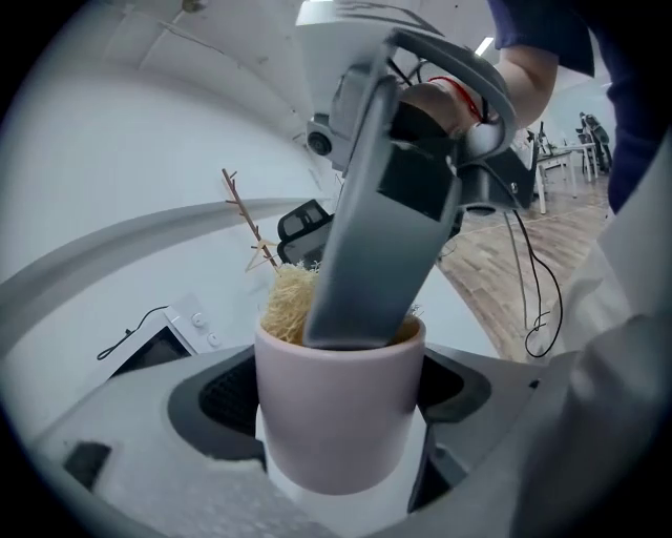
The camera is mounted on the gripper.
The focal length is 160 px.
Operator: Tell me how far into the scene the point at (302, 187) sits, measured from the camera.
Robot: 2.41 metres
Operator: Measure the point at (308, 180) to the point at (231, 177), straight line.
Robot: 2.05 metres
Operator: Tell me how far into the scene the point at (308, 180) sits, measured from the camera.
Robot: 2.77 metres
Operator: Range to the point at (282, 255)?
Robot: 1.04 metres
Operator: Estimate depth: the point at (443, 327).
Robot: 0.22 metres
